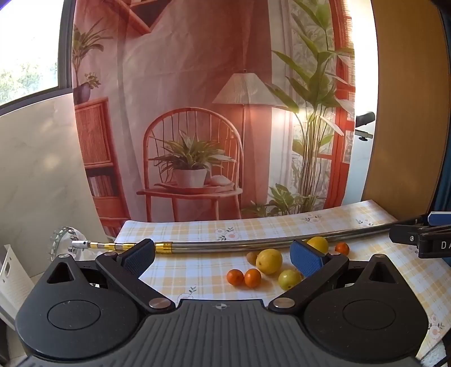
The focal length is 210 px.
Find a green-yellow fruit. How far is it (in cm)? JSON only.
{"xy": [268, 263], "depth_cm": 41.2}
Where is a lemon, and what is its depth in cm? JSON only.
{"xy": [318, 242], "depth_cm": 44.7}
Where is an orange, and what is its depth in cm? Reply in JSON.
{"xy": [252, 277], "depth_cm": 39.8}
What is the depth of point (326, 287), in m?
0.07
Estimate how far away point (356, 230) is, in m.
0.50
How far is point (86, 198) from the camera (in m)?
1.04
